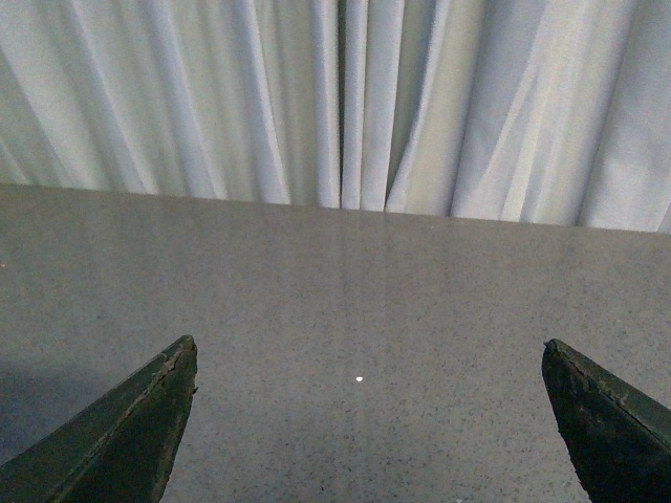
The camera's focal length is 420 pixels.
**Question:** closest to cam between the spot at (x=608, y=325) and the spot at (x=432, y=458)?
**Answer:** spot at (x=432, y=458)

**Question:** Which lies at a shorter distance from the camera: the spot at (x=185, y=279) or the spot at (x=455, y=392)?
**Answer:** spot at (x=455, y=392)

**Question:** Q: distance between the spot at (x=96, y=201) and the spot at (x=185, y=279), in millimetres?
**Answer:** 350

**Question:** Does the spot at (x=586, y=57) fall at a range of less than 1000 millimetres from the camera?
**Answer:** Yes.

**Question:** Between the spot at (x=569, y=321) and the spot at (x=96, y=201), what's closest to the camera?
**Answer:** spot at (x=569, y=321)

